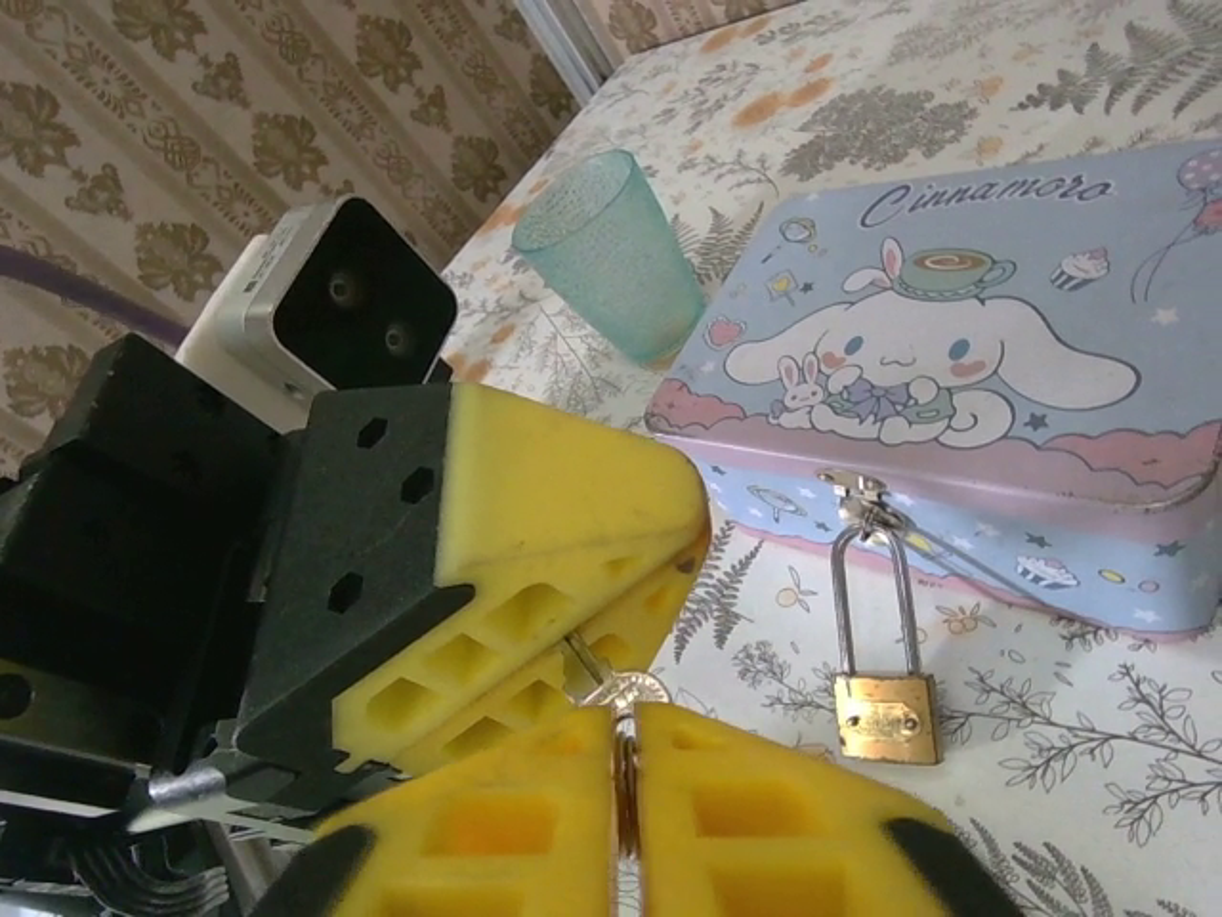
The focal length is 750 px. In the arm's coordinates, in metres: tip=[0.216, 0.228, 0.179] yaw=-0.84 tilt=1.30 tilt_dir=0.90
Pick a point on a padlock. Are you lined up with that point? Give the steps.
Padlock: at (884, 717)
Where the gripper would land if lowered straight down: below the picture
Error right in the picture ≈ 0.004 m
Error up in the picture ≈ 0.065 m
Picture right, in the arm's axes = (cos(yaw), sin(yaw)) = (cos(-0.84), sin(-0.84)) = (0.667, -0.745)
Picture up, in the arm's axes = (-sin(yaw), cos(yaw)) = (0.745, 0.667)
Move = error right · picture right + error up · picture up = 0.004 · (0.667, -0.745) + 0.065 · (0.745, 0.667) = (0.051, 0.040) m
New position = tip + move = (0.216, 0.228) + (0.051, 0.040) = (0.267, 0.268) m
Distance to move = √(0.051² + 0.040²) = 0.065 m
Lined up (within 0.02 m)? 0.065 ≥ 0.02, so no
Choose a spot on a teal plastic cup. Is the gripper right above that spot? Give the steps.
Teal plastic cup: at (615, 249)
Where the gripper would land if lowered straight down: below the picture
Error right in the picture ≈ -0.044 m
Error up in the picture ≈ 0.296 m
Picture right, in the arm's axes = (cos(yaw), sin(yaw)) = (cos(-0.84), sin(-0.84)) = (0.667, -0.745)
Picture up, in the arm's axes = (-sin(yaw), cos(yaw)) = (0.745, 0.667)
Move = error right · picture right + error up · picture up = -0.044 · (0.667, -0.745) + 0.296 · (0.745, 0.667) = (0.191, 0.230) m
New position = tip + move = (0.216, 0.228) + (0.191, 0.230) = (0.407, 0.458) m
Distance to move = √(0.191² + 0.230²) = 0.299 m
Lined up (within 0.02 m)? 0.299 ≥ 0.02, so no
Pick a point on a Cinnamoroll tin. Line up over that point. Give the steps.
Cinnamoroll tin: at (993, 383)
Where the gripper would land if lowered straight down: below the picture
Error right in the picture ≈ 0.070 m
Error up in the picture ≈ 0.120 m
Picture right, in the arm's axes = (cos(yaw), sin(yaw)) = (cos(-0.84), sin(-0.84)) = (0.667, -0.745)
Picture up, in the arm's axes = (-sin(yaw), cos(yaw)) = (0.745, 0.667)
Move = error right · picture right + error up · picture up = 0.070 · (0.667, -0.745) + 0.120 · (0.745, 0.667) = (0.136, 0.028) m
New position = tip + move = (0.216, 0.228) + (0.136, 0.028) = (0.352, 0.256) m
Distance to move = √(0.136² + 0.028²) = 0.139 m
Lined up to begin with (within 0.02 m)? 0.139 ≥ 0.02, so no
